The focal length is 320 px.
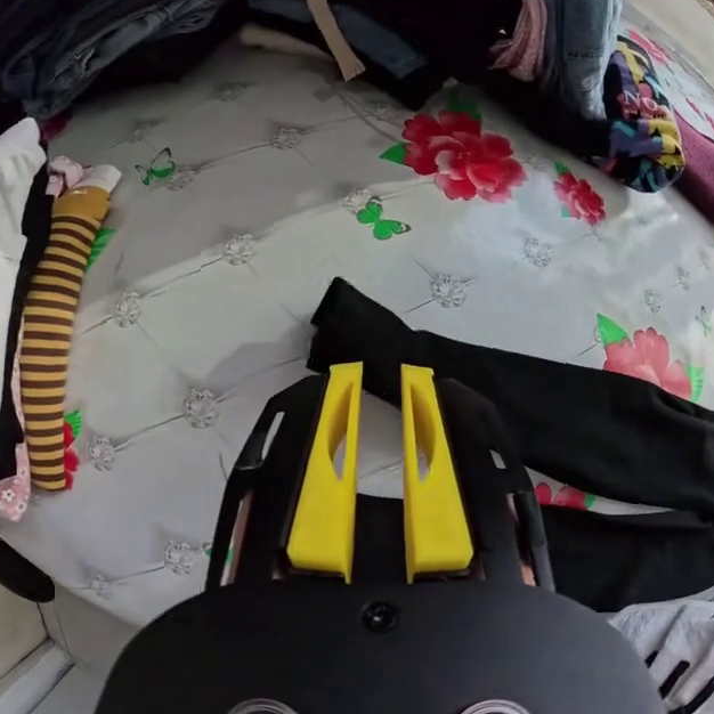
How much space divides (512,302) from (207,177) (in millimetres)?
354

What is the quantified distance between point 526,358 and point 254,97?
0.449m

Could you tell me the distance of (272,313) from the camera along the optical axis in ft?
0.940

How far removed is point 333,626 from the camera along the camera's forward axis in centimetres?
4.3

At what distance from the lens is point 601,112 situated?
0.900 ft

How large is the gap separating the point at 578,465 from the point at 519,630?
31.7 cm

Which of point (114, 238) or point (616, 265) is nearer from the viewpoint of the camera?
point (114, 238)

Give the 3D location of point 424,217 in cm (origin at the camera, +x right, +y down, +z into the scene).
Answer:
(6.8, -14.5, 31.1)

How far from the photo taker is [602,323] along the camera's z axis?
307 mm

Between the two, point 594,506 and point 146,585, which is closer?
point 146,585

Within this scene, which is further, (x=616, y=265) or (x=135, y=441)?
(x=616, y=265)

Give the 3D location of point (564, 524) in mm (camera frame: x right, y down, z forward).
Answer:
(223, 183, 275)

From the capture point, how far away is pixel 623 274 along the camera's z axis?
321 mm

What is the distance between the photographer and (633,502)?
271 millimetres

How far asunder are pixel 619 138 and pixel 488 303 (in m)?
0.322

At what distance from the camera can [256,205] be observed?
30.0 cm

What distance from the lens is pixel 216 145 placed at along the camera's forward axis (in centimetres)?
30.8

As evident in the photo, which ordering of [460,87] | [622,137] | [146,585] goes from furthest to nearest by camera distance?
1. [460,87]
2. [622,137]
3. [146,585]

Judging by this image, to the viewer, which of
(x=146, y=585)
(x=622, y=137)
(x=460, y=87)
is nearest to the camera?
(x=146, y=585)

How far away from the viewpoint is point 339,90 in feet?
1.083

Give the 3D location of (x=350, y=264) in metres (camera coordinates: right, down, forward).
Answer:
(-0.007, -0.088, 0.298)

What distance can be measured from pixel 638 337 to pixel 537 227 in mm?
194

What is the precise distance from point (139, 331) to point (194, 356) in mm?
68
